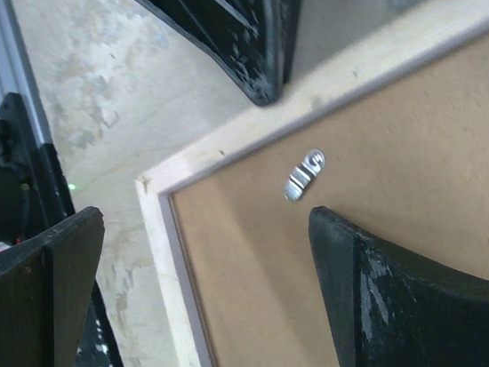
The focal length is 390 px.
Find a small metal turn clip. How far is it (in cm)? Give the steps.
Position in the image: (304, 173)
Endpoints: (286, 197), (320, 152)
Apparent span = √((320 − 286)² + (197 − 152)²) = 56 px
Actual span ≈ 2.3 cm
Depth = focal length × actual span / apparent span = 390 × 2.3 / 56 = 16.0 cm
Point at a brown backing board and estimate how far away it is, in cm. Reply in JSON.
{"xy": [451, 173], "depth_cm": 12.4}
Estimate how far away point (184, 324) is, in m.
0.189
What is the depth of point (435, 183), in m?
0.126
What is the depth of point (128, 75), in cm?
25.2
